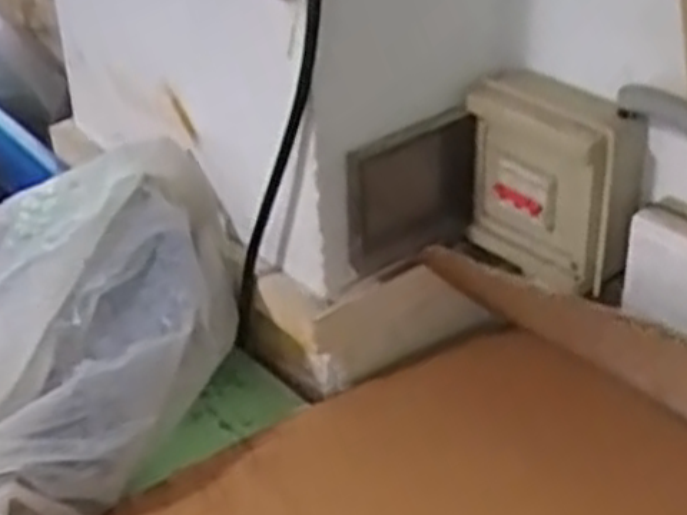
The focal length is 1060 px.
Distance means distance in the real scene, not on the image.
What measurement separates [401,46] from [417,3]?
0.03 meters

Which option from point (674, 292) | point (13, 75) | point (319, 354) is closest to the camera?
point (674, 292)

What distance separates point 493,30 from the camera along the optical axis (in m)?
0.86

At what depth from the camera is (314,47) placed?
29.39 inches

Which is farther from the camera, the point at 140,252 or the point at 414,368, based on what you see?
the point at 414,368

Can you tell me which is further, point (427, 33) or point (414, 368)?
point (414, 368)

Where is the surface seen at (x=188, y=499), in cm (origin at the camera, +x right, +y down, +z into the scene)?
(-11.5, 17.9, 80.1)

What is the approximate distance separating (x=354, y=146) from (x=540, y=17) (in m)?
0.20

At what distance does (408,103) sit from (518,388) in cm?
27.8

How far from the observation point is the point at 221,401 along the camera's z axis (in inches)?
36.06

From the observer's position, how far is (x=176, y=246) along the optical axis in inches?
32.90

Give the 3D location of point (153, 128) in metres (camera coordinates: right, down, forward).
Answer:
(-0.180, -0.124, 1.014)

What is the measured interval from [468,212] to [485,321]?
0.441ft

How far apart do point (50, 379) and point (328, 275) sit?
0.750 ft

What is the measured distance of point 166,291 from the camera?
81.3 centimetres

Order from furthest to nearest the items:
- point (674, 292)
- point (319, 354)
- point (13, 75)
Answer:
1. point (13, 75)
2. point (319, 354)
3. point (674, 292)

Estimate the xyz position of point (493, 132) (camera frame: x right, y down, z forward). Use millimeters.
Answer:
(121, -101, 849)

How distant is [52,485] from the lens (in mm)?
723

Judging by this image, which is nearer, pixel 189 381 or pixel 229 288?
pixel 189 381

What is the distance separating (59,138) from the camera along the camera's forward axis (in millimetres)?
1139

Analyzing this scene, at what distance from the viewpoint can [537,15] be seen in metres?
0.88

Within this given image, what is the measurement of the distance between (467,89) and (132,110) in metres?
0.34

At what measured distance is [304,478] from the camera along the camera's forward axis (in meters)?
0.84
